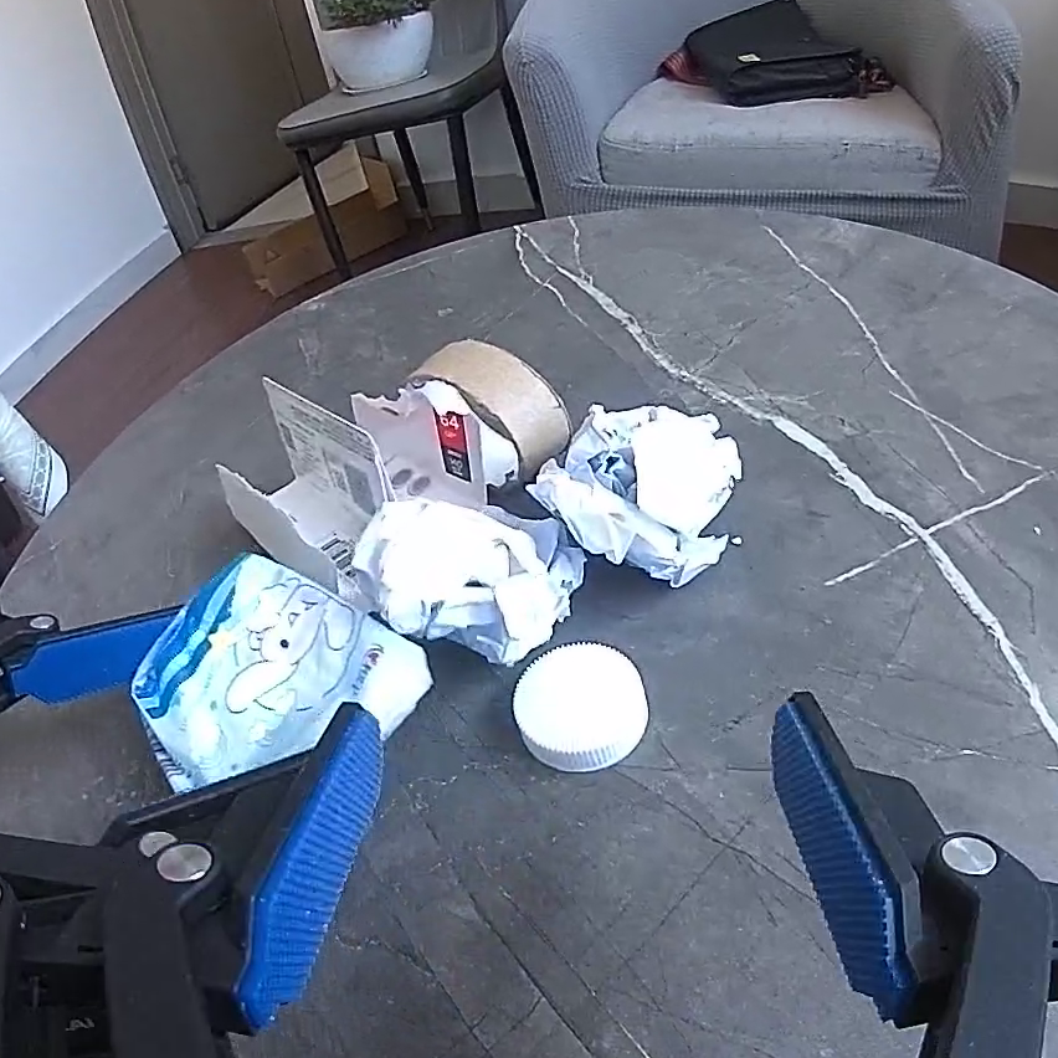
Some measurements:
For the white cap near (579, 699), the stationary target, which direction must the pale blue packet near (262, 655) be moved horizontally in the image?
right
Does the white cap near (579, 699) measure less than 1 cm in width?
no
